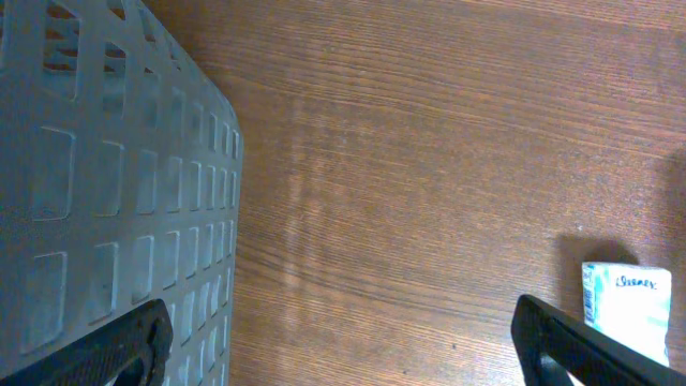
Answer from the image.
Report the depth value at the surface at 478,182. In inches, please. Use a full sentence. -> In this image, the depth of the surface at 478,182 is roughly 11.7 in.
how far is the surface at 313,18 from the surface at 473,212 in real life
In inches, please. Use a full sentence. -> Going straight from the surface at 473,212 to the surface at 313,18 covers 8.8 in.
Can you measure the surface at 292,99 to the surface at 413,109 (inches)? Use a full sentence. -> The segment joining the surface at 292,99 and the surface at 413,109 has a length of 4.3 in.
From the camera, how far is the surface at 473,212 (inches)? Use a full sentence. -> In this image, the depth of the surface at 473,212 is roughly 11.7 in.
